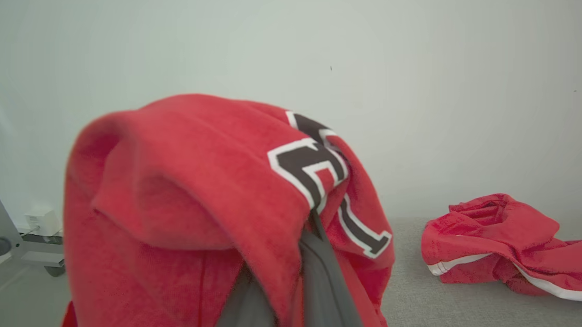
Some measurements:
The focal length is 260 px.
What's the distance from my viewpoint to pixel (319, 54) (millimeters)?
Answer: 604mm
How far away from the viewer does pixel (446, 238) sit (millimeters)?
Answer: 294mm
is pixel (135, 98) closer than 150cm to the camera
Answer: Yes
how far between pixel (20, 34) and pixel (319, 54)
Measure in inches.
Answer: 31.7in
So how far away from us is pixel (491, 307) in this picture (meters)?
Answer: 0.267m
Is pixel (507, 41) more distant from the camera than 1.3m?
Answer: No
